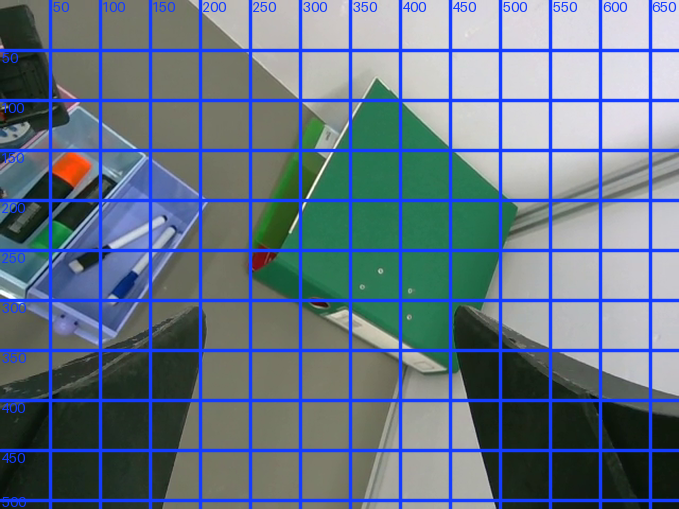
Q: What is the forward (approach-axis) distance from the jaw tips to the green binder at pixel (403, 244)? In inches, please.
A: About 11.4 inches, forward only.
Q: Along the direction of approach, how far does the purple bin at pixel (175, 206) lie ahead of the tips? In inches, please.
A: Around 10.5 inches to go.
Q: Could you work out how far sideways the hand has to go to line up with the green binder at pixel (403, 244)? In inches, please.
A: From here, 3.6 inches right.
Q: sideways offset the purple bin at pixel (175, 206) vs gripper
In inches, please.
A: About 7.1 inches left.
